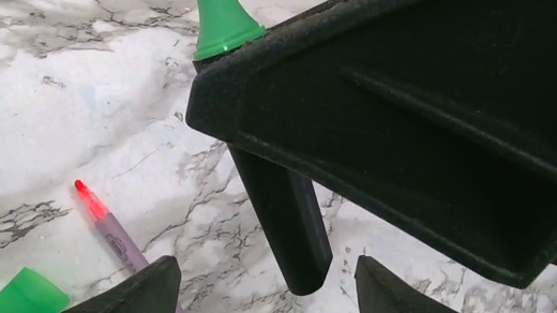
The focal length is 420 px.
1. Starting from the green cap near <29, 299>, which way in the image do you go to reach the pink pen near <109, 228>: up or down?
up
2. Horizontally, is the gripper on the left of the green cap near <29, 299>?
no
3. Which horizontal direction, as seen in the wrist camera image, should the pink pen near <109, 228> be moved so it's aligned with the gripper?
right
